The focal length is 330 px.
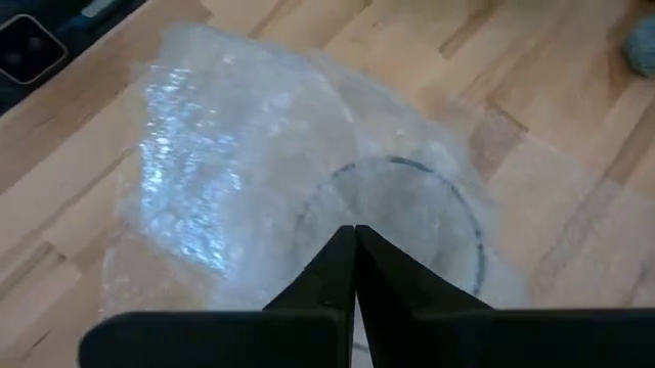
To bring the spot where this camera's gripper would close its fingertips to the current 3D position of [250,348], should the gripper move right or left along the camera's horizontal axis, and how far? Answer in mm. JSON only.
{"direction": "left", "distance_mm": 19}

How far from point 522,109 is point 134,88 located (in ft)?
1.052

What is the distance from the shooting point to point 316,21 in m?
0.287

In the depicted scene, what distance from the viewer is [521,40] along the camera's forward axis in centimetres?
29.3

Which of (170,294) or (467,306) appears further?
(170,294)

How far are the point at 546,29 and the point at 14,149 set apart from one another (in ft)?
1.481

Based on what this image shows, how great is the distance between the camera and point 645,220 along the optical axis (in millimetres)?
263

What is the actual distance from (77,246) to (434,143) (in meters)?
0.278

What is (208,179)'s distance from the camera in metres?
0.248

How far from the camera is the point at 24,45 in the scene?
0.759 feet

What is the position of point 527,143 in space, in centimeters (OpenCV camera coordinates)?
(16.6, -3.4, 27.3)

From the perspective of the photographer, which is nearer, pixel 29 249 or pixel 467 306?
pixel 467 306

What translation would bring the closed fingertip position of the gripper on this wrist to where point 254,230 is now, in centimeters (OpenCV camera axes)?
(-6.3, 1.4, 13.1)

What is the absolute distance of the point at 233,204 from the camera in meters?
0.244

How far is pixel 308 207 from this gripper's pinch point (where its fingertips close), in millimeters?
136

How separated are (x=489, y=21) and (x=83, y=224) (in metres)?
0.372

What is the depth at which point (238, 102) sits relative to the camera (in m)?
0.263

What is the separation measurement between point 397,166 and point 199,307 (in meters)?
0.177

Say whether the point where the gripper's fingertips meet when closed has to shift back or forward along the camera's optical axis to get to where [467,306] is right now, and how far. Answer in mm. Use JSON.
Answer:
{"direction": "back", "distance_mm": 50}

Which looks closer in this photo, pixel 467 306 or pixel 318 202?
pixel 467 306

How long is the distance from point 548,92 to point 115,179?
360 mm

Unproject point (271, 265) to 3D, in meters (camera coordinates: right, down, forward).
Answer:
(-0.039, 0.057, 0.235)

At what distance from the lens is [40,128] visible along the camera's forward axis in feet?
0.831

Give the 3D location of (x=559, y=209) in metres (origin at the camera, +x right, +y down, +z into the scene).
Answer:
(0.185, 0.019, 0.262)

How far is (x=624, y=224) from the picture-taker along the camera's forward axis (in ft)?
0.859
